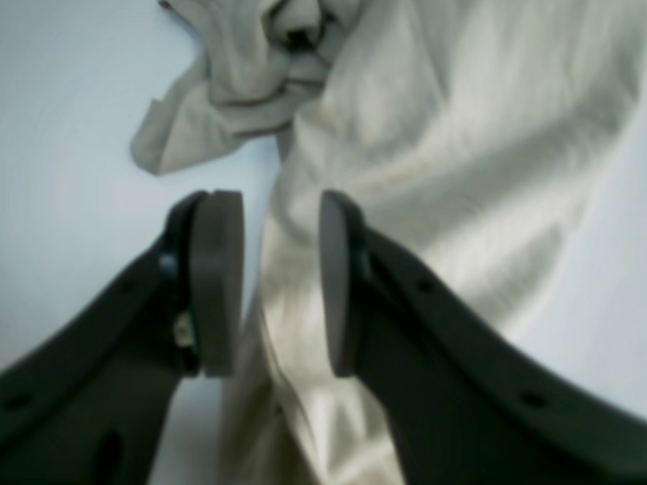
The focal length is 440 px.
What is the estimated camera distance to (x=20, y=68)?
0.978 ft

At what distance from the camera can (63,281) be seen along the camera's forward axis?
0.25m

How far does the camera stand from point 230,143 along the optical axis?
27.3 cm

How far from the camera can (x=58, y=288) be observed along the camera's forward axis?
25.0 centimetres

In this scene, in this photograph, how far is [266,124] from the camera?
271 millimetres

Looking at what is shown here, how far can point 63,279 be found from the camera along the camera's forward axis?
252 millimetres

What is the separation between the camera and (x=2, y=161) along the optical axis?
28.0 cm
